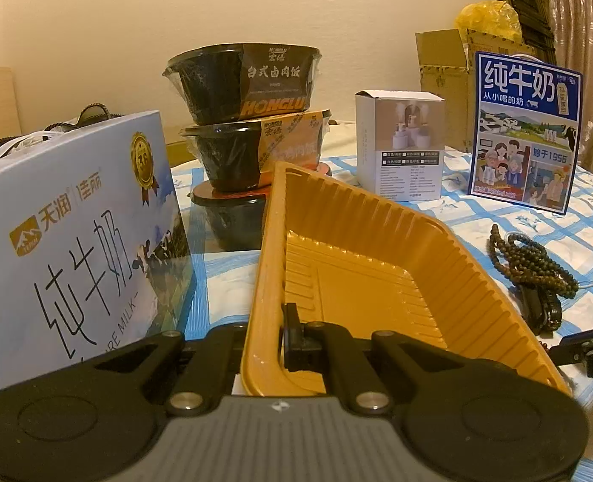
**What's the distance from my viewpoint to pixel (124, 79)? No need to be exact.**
953 mm

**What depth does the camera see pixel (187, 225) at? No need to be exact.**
474 mm

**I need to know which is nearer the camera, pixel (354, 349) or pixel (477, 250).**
pixel (354, 349)

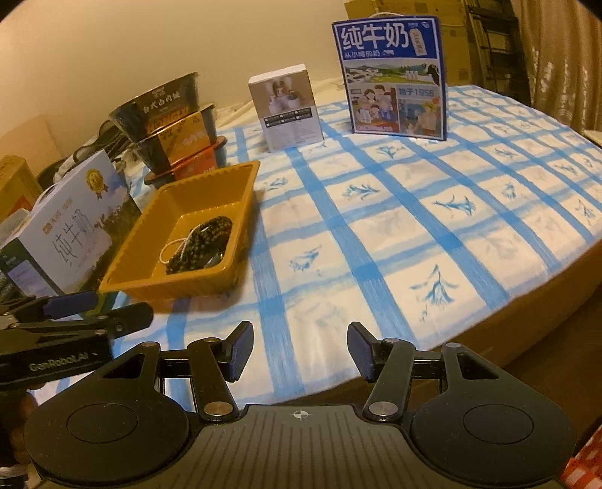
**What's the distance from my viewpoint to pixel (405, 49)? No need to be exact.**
409 mm

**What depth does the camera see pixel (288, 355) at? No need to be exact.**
263 mm

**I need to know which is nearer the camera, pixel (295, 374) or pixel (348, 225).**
pixel (295, 374)

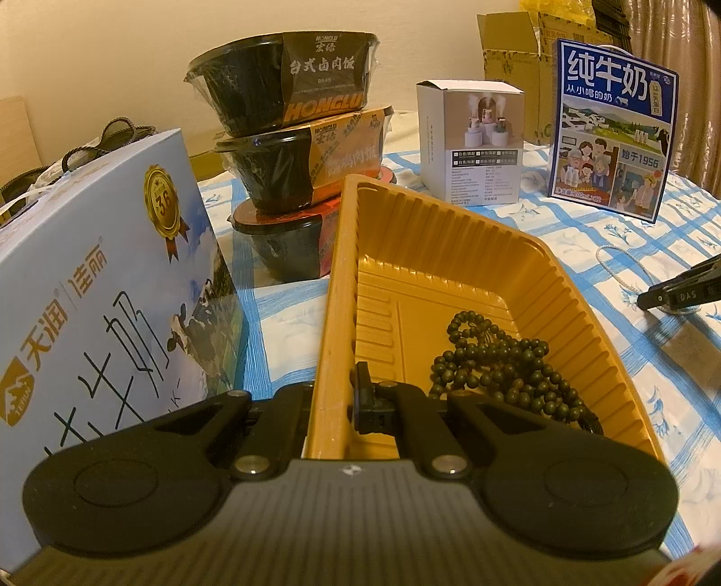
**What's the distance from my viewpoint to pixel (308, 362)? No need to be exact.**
278 mm

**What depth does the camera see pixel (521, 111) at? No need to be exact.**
392 mm

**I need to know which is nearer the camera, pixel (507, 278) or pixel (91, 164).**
pixel (91, 164)

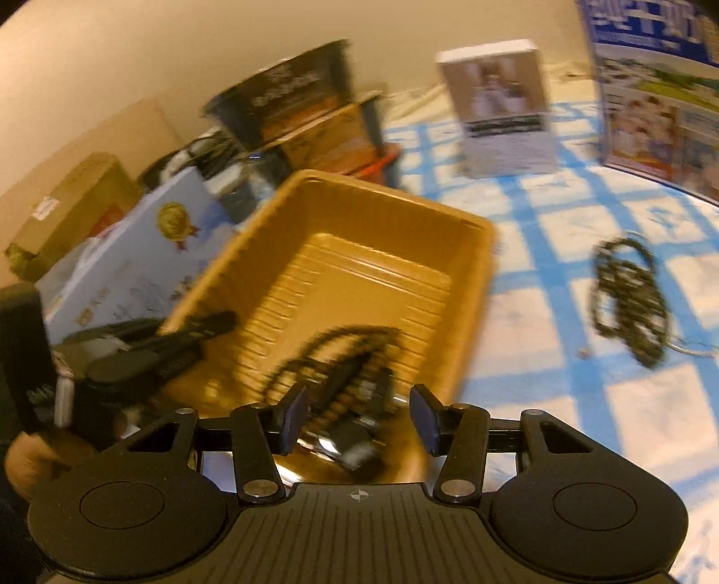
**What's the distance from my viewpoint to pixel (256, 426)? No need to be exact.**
81 mm

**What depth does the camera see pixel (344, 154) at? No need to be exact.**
388 mm

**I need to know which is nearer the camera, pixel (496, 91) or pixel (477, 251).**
pixel (477, 251)

